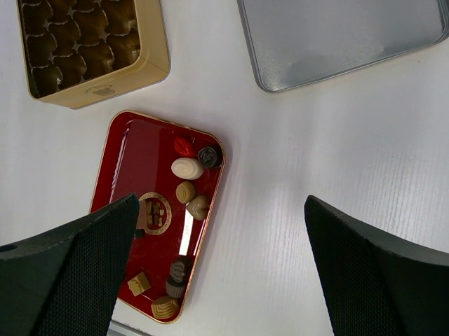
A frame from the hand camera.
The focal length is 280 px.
[request] Should a centred tool travel away from or towards the right side of the frame to grab the red tray at (139, 154)?
[reply] away from
[request] If someone blew on the red tray at (139, 154) from the side facing the middle of the photo, which way would it drift in the image, right or left?
[reply] left
